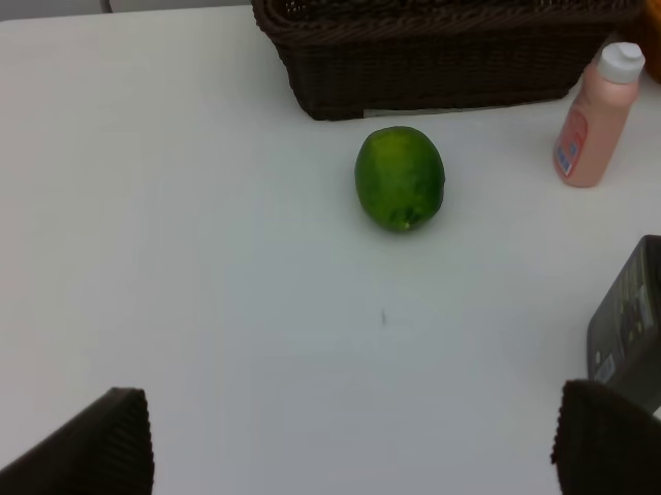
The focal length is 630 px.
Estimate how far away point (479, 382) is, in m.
0.378
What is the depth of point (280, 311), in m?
0.413
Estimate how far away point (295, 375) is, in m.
0.384
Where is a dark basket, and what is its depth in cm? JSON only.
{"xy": [444, 53], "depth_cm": 46.4}
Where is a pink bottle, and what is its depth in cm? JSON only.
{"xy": [595, 119], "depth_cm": 42.7}
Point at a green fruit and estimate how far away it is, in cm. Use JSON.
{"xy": [399, 177], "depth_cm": 41.8}
